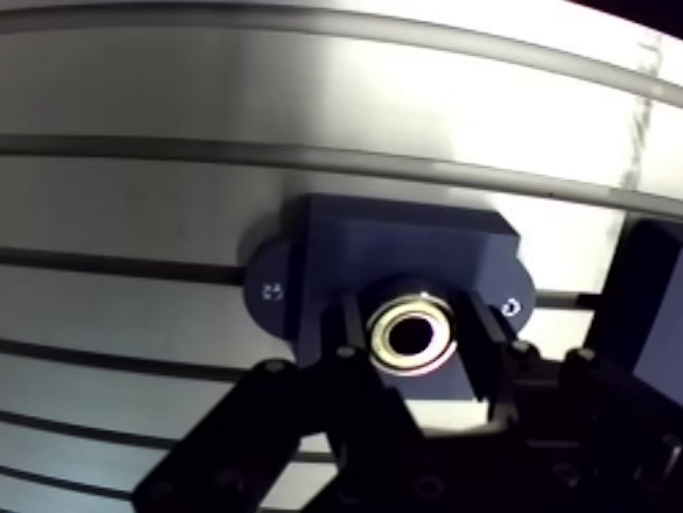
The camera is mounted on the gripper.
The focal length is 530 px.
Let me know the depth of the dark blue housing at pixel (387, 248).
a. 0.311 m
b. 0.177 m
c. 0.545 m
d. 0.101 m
b
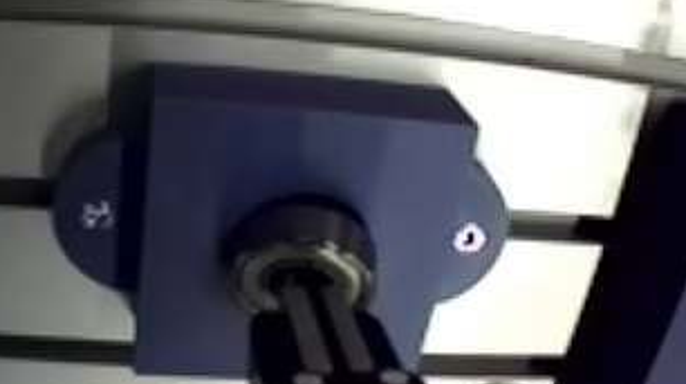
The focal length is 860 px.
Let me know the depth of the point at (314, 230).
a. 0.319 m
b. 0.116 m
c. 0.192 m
c
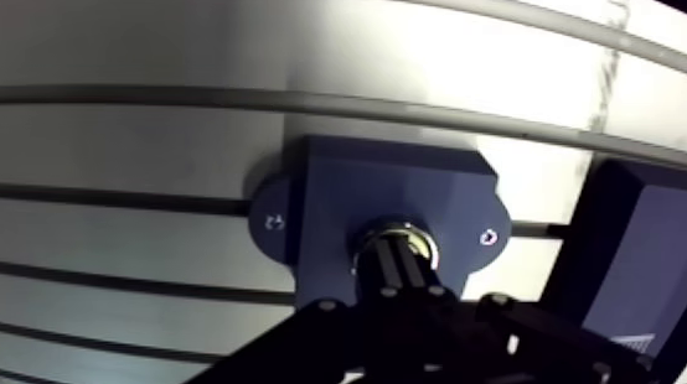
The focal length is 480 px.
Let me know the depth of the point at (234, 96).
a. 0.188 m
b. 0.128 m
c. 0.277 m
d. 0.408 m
a
